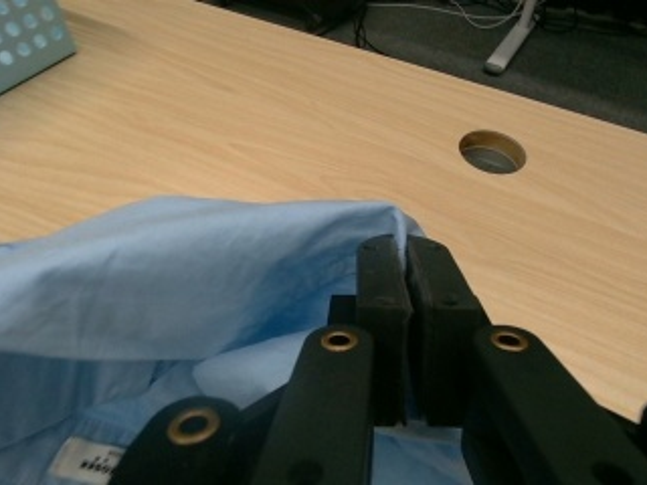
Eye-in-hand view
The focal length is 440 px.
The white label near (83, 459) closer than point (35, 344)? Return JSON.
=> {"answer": false}
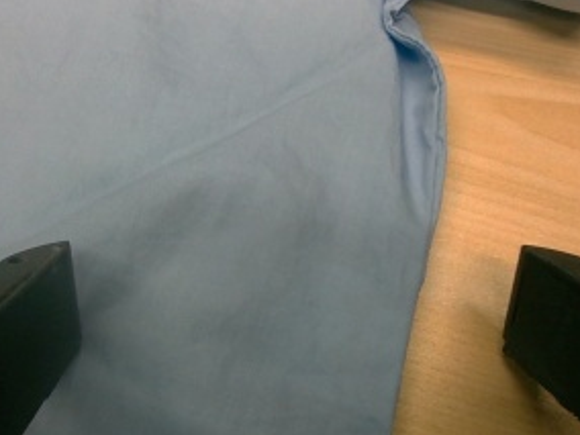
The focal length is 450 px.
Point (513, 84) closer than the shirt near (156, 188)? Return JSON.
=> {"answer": false}
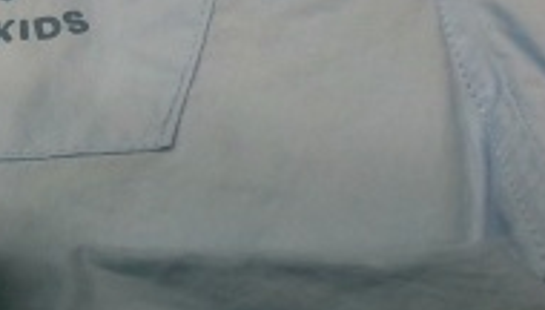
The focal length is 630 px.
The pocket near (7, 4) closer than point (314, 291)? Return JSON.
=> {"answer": false}
